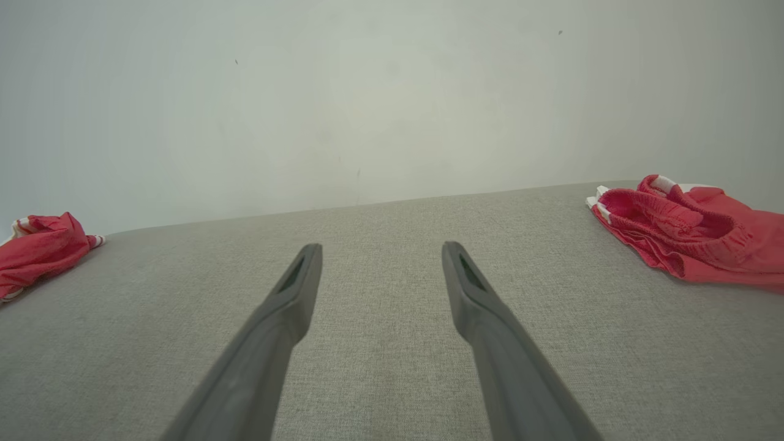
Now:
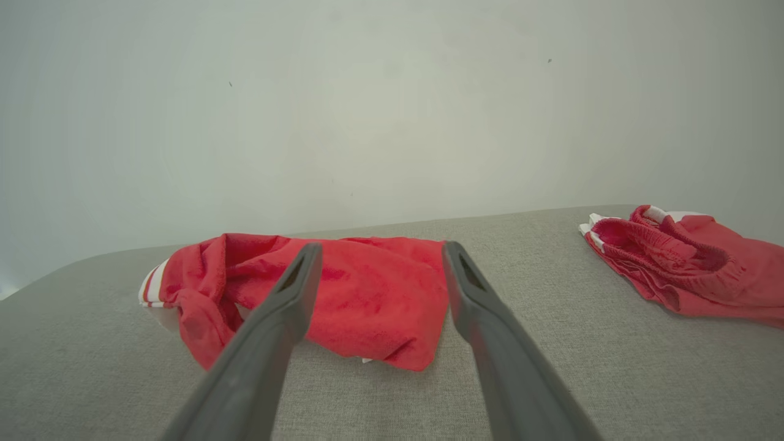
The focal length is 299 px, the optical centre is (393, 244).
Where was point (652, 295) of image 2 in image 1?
[657, 263]
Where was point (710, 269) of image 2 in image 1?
[716, 237]
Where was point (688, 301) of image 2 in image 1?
[693, 268]
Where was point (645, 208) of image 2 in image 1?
[653, 178]
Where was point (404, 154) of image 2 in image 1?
[411, 131]
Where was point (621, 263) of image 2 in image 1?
[627, 233]
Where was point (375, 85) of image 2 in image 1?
[382, 60]
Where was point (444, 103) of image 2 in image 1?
[451, 78]
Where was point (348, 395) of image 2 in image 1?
[357, 354]
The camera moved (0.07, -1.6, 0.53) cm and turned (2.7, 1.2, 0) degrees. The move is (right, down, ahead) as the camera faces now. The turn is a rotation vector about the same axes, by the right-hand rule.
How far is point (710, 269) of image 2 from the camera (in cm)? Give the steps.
In image 1: (716, 237)
Lens distortion: too large to triangulate
Depth by eye ~ 22.0 cm
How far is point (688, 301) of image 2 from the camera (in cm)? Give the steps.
In image 1: (693, 268)
Lens distortion: too large to triangulate
Depth by eye ~ 22.3 cm
